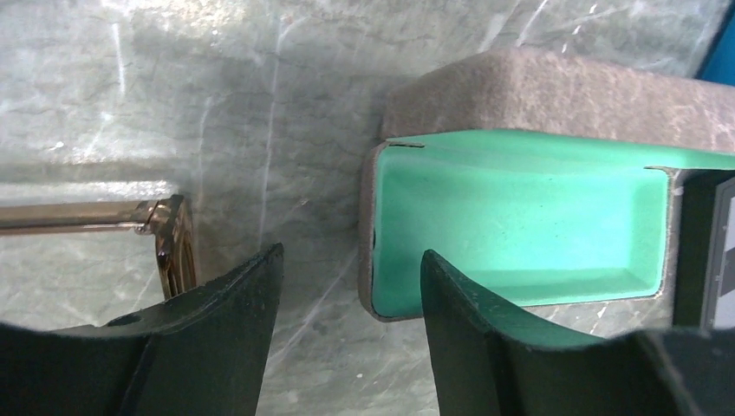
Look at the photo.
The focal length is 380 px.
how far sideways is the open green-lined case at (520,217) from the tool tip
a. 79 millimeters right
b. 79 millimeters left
a. 79 millimeters right
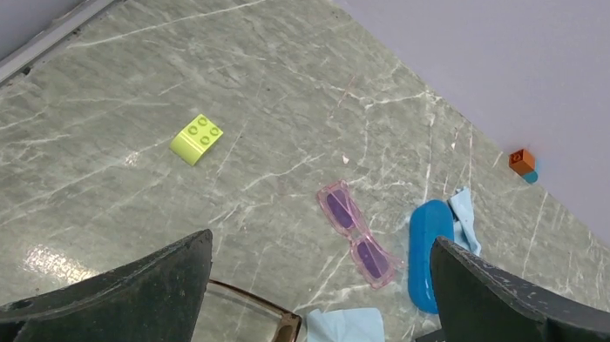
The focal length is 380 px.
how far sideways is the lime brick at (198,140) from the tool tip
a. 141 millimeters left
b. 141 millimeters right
a. 141 millimeters left
